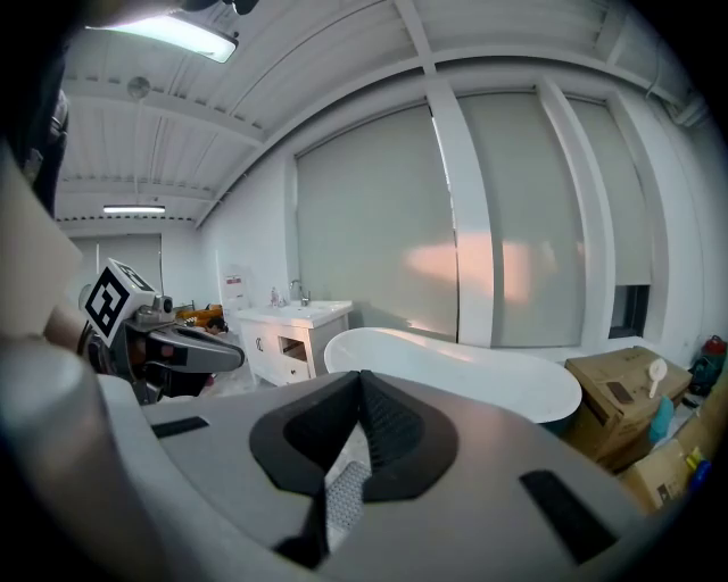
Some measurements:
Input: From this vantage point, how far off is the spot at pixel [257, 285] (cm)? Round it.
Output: around 203 centimetres
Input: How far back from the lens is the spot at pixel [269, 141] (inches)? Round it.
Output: around 58 inches
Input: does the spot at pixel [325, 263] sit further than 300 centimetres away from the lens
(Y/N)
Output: N
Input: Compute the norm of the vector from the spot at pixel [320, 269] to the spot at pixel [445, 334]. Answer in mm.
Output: around 1293 millimetres
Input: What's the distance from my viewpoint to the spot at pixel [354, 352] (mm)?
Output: around 986 millimetres
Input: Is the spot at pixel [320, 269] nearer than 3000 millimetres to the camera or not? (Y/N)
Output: Y
